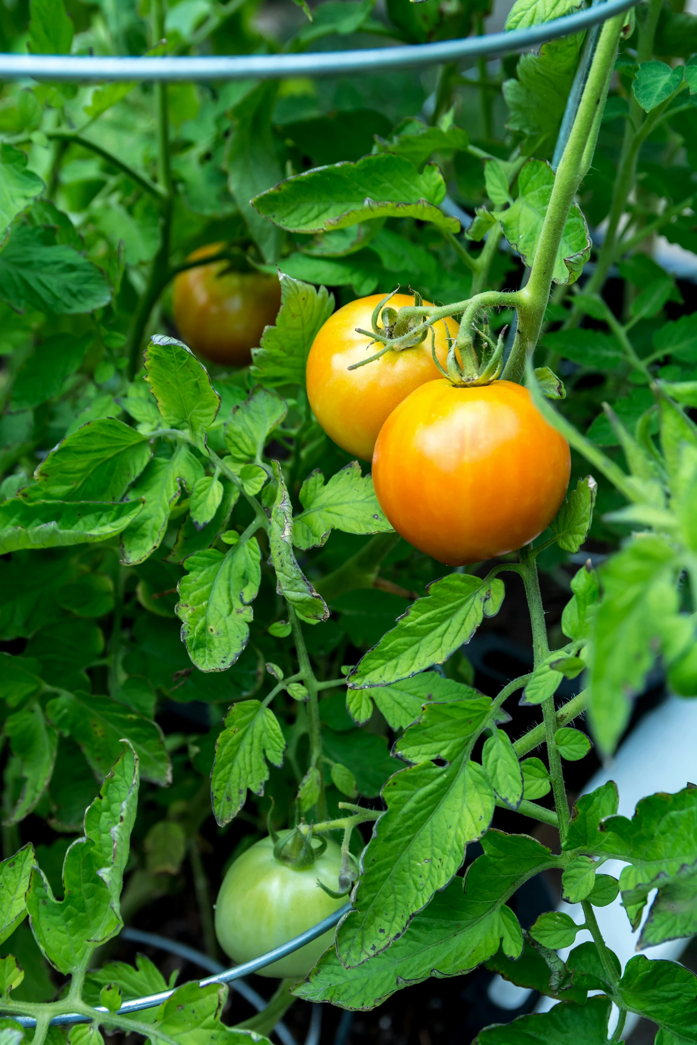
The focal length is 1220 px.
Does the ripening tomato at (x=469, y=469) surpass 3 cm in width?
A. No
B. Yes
B

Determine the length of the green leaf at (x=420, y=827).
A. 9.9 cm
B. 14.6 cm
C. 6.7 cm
A

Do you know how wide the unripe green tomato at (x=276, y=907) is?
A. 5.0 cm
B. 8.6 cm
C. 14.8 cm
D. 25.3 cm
A

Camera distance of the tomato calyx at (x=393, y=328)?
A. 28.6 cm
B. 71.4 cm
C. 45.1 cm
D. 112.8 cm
C

